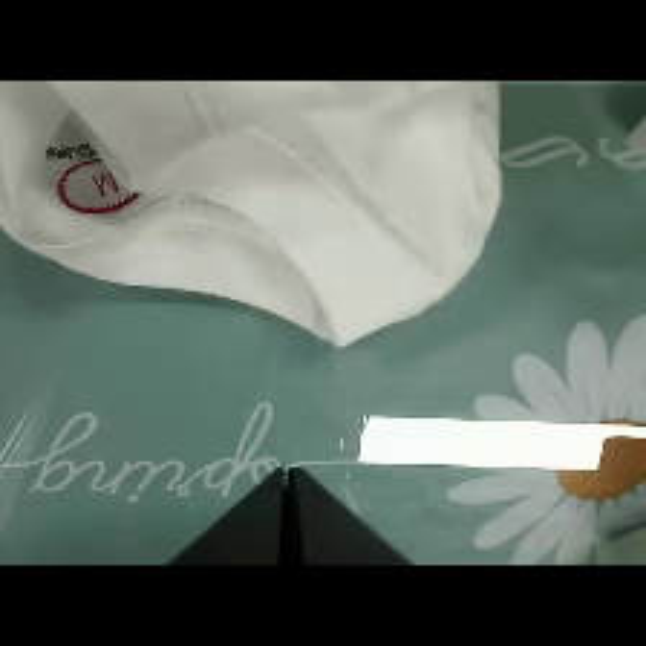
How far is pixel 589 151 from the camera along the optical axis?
0.221 metres

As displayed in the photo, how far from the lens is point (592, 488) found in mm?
287

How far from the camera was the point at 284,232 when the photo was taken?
8.71 inches

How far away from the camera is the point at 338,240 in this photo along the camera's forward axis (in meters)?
0.227

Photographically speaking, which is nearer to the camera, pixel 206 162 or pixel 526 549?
pixel 206 162

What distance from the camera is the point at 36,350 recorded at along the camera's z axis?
250 millimetres

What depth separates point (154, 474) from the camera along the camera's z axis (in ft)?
0.911

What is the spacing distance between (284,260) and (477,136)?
74 millimetres

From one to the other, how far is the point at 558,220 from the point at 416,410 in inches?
3.49

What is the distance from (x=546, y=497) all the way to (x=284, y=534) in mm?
166

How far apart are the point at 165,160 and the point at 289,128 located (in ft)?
0.134

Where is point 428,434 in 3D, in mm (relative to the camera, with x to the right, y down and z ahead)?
(61, 31, 273)

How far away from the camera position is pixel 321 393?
26.2 centimetres

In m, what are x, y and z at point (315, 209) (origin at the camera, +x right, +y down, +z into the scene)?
(0.012, -0.050, 0.219)

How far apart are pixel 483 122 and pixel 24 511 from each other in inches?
9.33

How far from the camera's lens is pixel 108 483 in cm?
27.9

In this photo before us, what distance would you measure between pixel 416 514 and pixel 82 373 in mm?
155

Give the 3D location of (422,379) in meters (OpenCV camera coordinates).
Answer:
(0.056, 0.008, 0.260)

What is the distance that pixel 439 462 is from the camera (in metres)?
0.281
